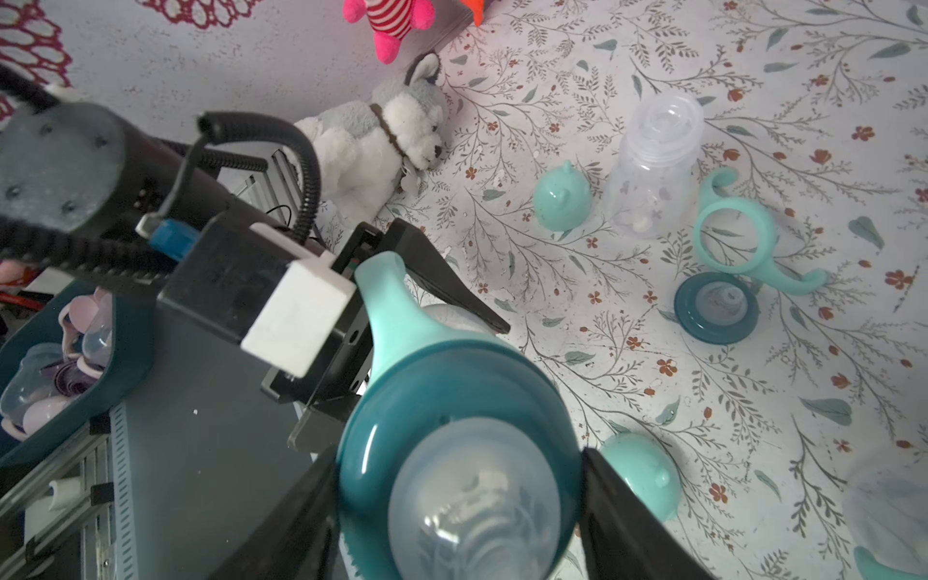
Q: lateral offset of the loose teal collar located at (715, 309) from the end effector's fingertips. (Unit: centimetres) Tell me briefly.
Approximately 23.8 centimeters right.

Estimate the camera's range to the loose teal collar located at (715, 309). (Unit: centimetres) Tell me briefly.
Roughly 30.6 centimeters from the viewpoint.

